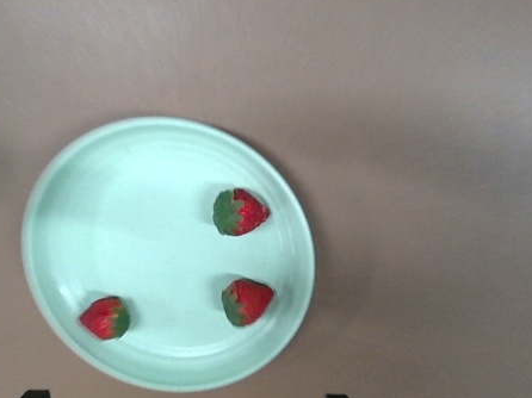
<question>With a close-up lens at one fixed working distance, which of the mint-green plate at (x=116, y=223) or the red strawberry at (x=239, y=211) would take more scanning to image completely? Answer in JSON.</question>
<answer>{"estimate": "the mint-green plate"}</answer>
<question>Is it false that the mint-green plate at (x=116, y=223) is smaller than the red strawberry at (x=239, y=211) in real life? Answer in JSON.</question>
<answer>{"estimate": "yes"}</answer>
